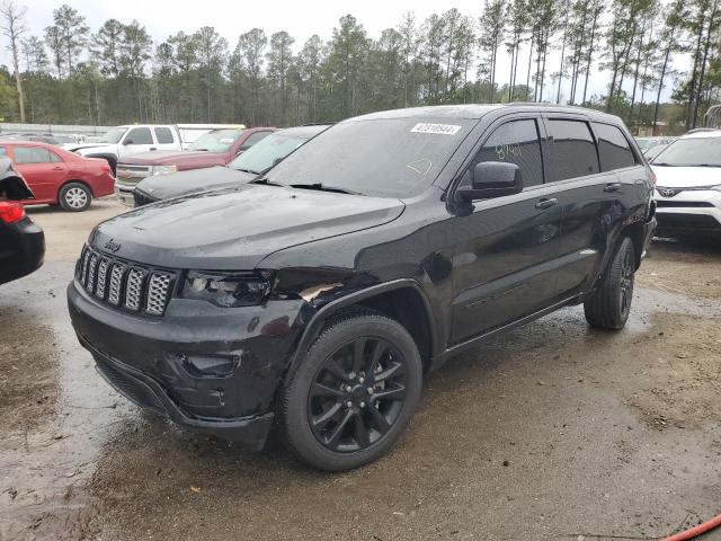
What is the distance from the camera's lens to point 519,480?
284 cm

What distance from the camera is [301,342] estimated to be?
2473 mm

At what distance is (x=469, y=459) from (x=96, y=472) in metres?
1.90

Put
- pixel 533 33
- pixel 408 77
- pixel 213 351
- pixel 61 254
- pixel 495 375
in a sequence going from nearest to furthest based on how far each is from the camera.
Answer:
pixel 213 351, pixel 495 375, pixel 61 254, pixel 533 33, pixel 408 77

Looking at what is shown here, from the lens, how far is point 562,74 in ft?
192

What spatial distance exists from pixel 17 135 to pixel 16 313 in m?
22.9

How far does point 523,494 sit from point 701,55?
52479mm

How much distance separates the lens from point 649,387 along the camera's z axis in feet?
12.9

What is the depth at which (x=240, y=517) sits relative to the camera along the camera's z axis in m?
2.53

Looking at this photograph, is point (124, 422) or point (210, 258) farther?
point (124, 422)

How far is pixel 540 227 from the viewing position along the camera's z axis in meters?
3.69

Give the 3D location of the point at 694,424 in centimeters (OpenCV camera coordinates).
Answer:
(200, 92, 343)

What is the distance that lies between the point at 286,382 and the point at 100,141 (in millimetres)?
19334

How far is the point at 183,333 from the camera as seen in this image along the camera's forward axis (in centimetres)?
237

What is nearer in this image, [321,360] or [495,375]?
[321,360]

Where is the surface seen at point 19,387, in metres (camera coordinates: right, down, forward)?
(-2.27, 0.78, 3.81)

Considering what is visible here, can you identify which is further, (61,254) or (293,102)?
(293,102)

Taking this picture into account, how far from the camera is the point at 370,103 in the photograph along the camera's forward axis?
72500 mm

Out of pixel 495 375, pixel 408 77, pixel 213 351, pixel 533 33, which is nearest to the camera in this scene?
pixel 213 351

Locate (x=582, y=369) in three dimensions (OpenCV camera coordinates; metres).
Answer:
(1.64, 0.73, 4.23)

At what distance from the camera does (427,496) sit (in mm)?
2703

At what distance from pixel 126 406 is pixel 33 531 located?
3.80ft

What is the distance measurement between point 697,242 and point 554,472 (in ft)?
26.7
